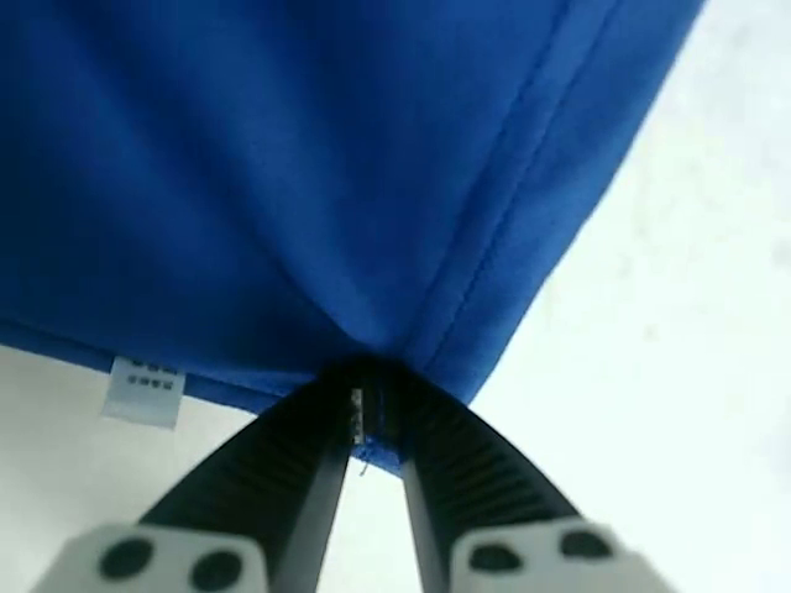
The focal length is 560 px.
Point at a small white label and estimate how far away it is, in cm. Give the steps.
Position in the image: (146, 389)
Edge pixels: (137, 422), (150, 366)
Size in pixels = sqrt((150 - 137)^2 + (422 - 366)^2) = 57 px
Actual size ≈ 1.4 cm
Depth = focal length * actual size / size in pixels = 560 * 1.4 / 57 = 13.8 cm
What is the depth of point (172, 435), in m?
0.154
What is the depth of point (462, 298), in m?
0.126
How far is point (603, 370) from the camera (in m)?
0.136
